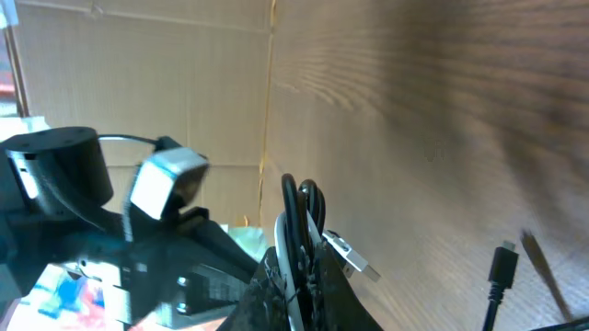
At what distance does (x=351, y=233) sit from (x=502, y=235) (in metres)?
0.20

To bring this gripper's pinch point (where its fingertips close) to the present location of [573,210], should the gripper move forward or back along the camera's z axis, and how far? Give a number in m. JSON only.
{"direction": "forward", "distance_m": 0.054}

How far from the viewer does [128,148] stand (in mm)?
788

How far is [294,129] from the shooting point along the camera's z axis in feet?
2.01

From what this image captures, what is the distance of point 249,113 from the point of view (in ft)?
2.78

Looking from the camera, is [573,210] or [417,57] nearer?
[573,210]

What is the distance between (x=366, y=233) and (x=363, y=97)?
0.16 metres

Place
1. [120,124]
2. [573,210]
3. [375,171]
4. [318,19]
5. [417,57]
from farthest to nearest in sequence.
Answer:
1. [120,124]
2. [318,19]
3. [375,171]
4. [417,57]
5. [573,210]

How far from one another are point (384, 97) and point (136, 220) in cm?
25.2

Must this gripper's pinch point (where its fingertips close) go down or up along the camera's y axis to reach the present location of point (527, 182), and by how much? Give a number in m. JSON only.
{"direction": "up", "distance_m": 0.024}

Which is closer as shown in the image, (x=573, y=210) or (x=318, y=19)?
(x=573, y=210)

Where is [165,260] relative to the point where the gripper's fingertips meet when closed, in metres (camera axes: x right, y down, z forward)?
(-0.085, 0.030, 0.106)

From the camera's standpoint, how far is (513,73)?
178mm

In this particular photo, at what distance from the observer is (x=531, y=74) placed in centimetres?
16.8

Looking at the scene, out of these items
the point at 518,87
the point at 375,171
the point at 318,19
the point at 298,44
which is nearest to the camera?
the point at 518,87

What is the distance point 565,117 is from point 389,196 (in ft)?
0.54

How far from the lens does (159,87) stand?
76.5 cm

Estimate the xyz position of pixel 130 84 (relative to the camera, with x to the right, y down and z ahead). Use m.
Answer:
(-0.406, -0.201, 0.745)

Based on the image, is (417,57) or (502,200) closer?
(502,200)

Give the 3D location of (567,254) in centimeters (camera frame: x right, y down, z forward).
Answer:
(14.1, 4.6, 15.2)

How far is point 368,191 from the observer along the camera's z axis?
338 mm

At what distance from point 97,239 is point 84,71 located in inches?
25.92

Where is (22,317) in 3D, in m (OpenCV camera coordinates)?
(-0.804, 0.459, 0.887)

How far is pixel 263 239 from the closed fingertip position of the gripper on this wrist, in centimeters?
91.9

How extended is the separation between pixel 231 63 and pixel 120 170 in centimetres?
41.5

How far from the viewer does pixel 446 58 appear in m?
0.23

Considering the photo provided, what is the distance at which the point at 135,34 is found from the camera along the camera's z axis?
0.72 metres
